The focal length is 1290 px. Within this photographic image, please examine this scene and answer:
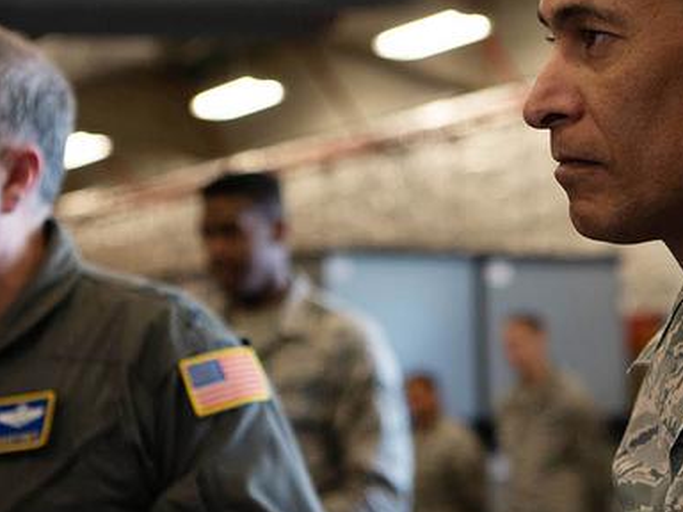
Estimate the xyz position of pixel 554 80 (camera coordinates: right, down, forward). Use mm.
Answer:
(184, -152, 1110)

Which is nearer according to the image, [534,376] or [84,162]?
[534,376]

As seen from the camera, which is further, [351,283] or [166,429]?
[351,283]

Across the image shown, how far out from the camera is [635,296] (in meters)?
8.36

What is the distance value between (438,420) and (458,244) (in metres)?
3.17

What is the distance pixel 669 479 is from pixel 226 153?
1084cm

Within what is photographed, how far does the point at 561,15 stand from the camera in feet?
3.64

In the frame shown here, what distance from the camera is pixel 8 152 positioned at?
1677 millimetres

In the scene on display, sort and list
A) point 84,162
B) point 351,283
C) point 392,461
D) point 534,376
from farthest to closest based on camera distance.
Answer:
point 84,162 → point 351,283 → point 534,376 → point 392,461

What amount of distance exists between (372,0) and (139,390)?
15.2 ft

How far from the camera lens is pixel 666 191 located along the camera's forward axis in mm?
1068

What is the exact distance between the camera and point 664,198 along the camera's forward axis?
1.07m

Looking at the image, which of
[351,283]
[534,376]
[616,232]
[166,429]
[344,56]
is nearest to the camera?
[616,232]

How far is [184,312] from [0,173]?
29 centimetres

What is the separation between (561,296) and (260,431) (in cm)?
685

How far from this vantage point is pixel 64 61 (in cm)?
1022

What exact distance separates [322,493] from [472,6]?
578 cm

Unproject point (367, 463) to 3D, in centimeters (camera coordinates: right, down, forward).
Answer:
(6, 48, 296)

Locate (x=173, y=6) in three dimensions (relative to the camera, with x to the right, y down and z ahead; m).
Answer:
(-0.72, -1.08, 5.68)

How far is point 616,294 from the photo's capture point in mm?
8481

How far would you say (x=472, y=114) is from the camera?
30.2ft

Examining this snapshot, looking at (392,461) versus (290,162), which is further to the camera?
(290,162)

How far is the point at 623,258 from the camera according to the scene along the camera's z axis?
8456 millimetres
